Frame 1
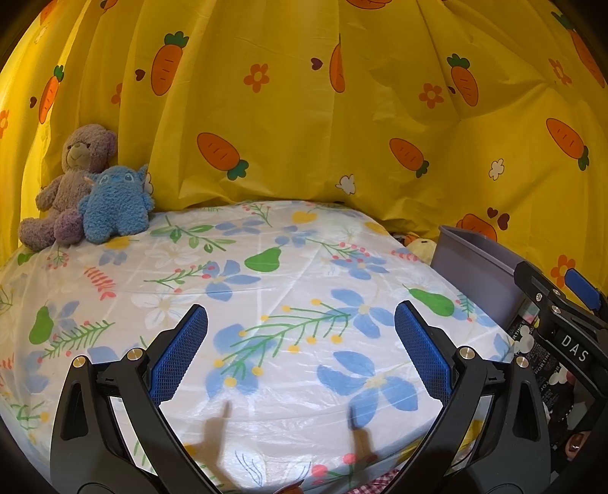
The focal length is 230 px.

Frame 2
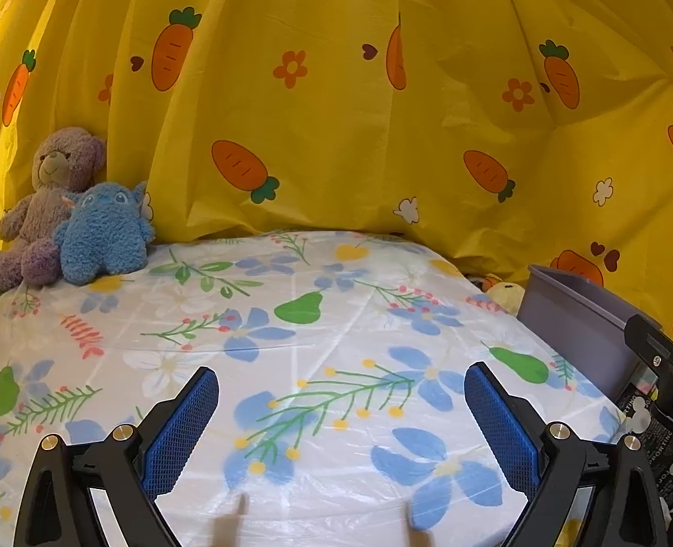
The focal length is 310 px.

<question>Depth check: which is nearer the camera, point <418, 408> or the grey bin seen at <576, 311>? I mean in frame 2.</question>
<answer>point <418, 408></answer>
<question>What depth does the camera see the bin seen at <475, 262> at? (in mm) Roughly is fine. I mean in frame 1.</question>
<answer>about 318 millimeters</answer>
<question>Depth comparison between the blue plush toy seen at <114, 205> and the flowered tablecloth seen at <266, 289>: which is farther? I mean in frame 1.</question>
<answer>the blue plush toy</answer>
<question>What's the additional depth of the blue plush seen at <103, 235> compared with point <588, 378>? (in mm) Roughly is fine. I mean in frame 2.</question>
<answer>about 122 millimeters</answer>
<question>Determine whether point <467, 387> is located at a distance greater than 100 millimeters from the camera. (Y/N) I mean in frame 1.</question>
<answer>N</answer>
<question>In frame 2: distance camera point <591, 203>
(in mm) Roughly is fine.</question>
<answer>about 499 millimeters</answer>
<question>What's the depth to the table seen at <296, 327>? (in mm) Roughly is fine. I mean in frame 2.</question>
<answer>about 358 millimeters</answer>
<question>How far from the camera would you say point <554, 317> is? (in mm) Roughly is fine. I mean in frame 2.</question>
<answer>about 345 millimeters</answer>
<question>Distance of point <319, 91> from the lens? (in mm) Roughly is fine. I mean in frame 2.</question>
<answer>about 497 millimeters</answer>
